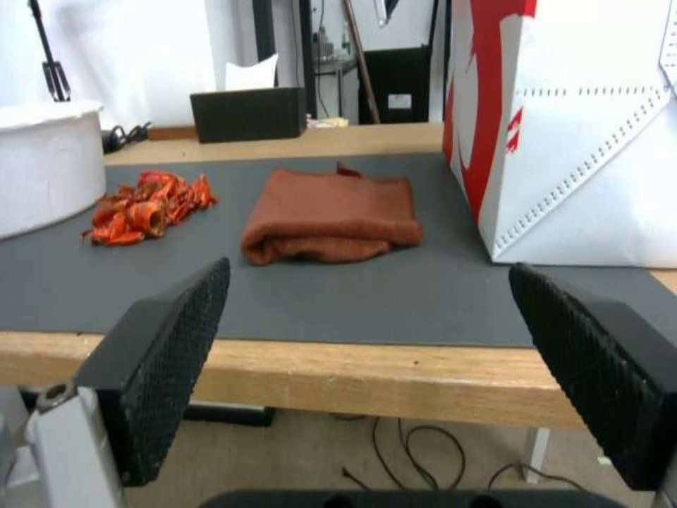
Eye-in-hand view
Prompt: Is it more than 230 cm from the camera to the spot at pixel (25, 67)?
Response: No.

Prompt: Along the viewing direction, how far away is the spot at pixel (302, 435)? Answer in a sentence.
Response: From the lens, the spot at pixel (302, 435) is about 116.8 cm away.

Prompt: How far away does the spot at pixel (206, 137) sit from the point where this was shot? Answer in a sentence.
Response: The z-distance from the camera to the spot at pixel (206, 137) is 76.7 cm.

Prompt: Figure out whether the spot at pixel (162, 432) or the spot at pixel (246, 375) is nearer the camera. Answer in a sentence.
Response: For the spot at pixel (246, 375) versus the spot at pixel (162, 432), closer to the camera is the spot at pixel (162, 432).

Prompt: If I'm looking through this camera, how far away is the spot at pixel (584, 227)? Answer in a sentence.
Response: From the lens, the spot at pixel (584, 227) is about 26.4 cm away.

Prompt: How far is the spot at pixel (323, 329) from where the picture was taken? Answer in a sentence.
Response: The camera's distance to the spot at pixel (323, 329) comes out to 23.6 cm.

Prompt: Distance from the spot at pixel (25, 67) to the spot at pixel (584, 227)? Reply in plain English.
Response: Straight-line distance, the spot at pixel (584, 227) to the spot at pixel (25, 67): 130.2 cm.

